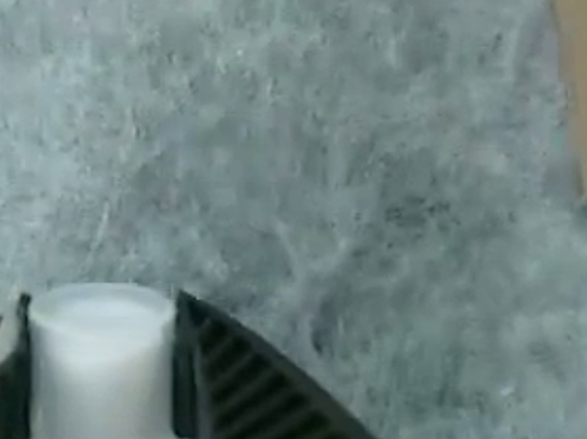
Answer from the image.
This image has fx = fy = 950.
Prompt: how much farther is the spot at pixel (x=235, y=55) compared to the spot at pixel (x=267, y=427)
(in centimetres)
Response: About 9.1 cm.

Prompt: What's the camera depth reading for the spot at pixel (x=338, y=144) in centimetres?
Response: It's 19.7 cm away.

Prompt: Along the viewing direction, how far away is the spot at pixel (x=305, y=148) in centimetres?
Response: 19.6 cm from the camera.

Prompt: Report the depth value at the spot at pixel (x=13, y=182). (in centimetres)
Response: It's roughly 18.9 cm from the lens.

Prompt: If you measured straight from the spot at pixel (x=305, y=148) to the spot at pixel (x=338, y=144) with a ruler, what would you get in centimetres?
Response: About 0.7 cm apart.

